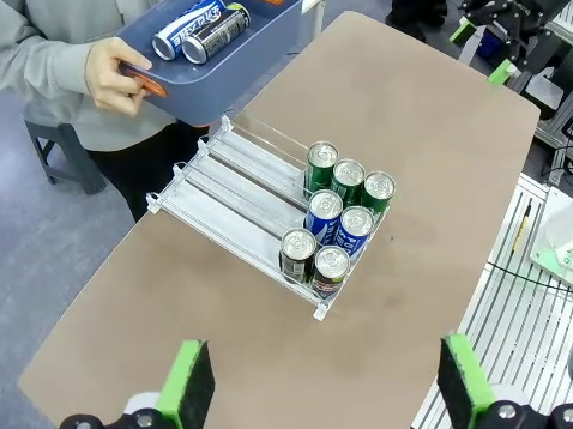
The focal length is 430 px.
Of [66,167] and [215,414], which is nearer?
[215,414]

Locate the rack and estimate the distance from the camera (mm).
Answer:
(230, 176), 822 mm

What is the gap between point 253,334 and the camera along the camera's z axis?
0.693 metres

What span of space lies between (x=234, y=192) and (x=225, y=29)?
0.302m

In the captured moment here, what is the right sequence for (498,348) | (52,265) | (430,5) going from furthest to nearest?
(430,5) > (52,265) > (498,348)

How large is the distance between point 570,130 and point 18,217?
109.86 inches

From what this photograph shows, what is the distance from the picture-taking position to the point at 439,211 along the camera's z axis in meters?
0.814

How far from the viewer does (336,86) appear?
37.50 inches

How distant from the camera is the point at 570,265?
2.901ft

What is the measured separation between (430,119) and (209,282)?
599mm

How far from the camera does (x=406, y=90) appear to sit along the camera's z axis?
3.148 ft

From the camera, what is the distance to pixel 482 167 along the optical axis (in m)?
0.870

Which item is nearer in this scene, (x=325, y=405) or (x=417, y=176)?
(x=325, y=405)

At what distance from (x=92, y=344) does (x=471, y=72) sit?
41.88 inches

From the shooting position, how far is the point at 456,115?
0.933 meters

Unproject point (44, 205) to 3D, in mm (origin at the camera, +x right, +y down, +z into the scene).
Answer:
(-1109, -38, 1765)

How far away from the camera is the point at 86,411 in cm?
61.5

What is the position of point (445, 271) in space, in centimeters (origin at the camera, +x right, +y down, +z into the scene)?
(29.2, 10.6, 75.6)
